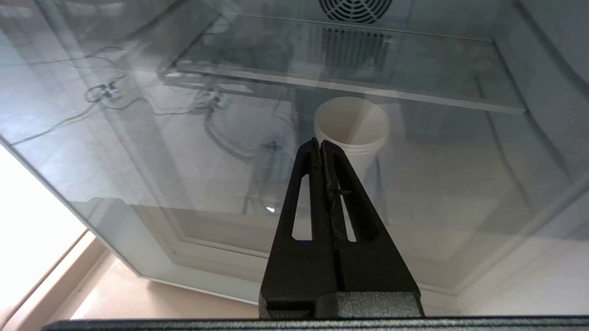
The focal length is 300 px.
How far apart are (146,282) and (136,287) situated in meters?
0.01

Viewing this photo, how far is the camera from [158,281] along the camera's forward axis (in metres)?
0.34

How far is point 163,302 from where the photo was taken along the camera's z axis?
329mm

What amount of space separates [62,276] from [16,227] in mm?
124

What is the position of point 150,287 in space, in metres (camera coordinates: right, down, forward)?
(-0.164, 0.136, 0.339)

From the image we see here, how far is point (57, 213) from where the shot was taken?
0.40 metres

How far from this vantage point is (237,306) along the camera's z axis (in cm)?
32.6

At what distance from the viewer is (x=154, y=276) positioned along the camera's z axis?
34.2cm

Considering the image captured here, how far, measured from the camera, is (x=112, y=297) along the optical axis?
1.094 ft

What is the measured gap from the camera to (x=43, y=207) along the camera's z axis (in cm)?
40.9

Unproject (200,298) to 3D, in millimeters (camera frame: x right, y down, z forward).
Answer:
(-104, 145, 331)

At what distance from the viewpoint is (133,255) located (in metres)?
0.32
